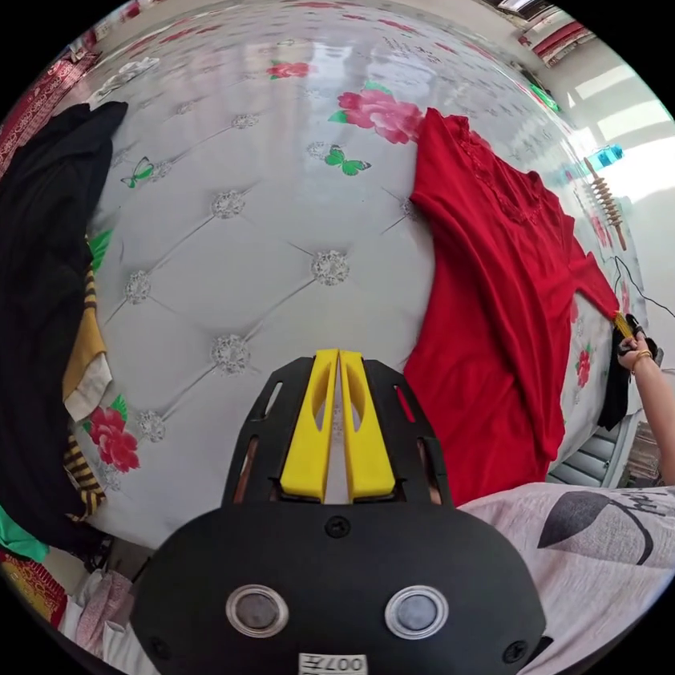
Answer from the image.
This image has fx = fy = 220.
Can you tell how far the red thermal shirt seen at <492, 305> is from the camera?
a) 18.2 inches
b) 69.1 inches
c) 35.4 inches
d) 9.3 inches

d)

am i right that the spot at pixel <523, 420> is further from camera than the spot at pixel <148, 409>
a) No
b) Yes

b)

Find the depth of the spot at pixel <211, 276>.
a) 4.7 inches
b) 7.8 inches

b)

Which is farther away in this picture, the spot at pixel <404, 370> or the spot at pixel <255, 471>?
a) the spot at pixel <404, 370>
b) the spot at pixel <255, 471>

a)

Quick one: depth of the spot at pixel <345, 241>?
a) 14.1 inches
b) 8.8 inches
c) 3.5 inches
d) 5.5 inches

b)

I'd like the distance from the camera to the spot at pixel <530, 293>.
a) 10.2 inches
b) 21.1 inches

a)

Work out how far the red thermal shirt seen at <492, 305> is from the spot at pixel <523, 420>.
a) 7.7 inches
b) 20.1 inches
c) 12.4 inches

a)

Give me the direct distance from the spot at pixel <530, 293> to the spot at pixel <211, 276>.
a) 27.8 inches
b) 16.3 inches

b)

